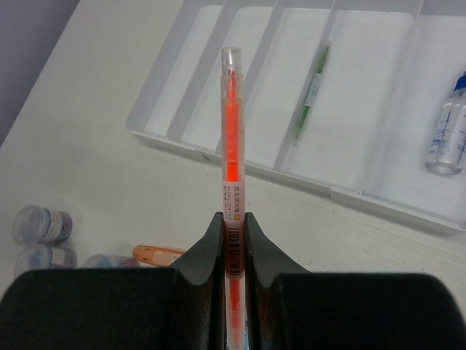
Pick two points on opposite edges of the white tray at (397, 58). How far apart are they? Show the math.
Physical span ≈ 40.4 cm
Edges: (129, 116), (437, 116)
Span in the image = 437 − 129 = 308 px
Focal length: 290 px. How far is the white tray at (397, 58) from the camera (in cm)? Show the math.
Depth = focal length × physical span ÷ span in the image = 290 × 40.4 ÷ 308 = 38.0 cm
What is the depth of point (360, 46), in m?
0.372
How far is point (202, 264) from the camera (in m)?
0.084
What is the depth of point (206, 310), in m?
0.066
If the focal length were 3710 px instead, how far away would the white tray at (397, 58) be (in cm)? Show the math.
Depth = focal length × physical span ÷ span in the image = 3710 × 40.4 ÷ 308 = 486.6 cm
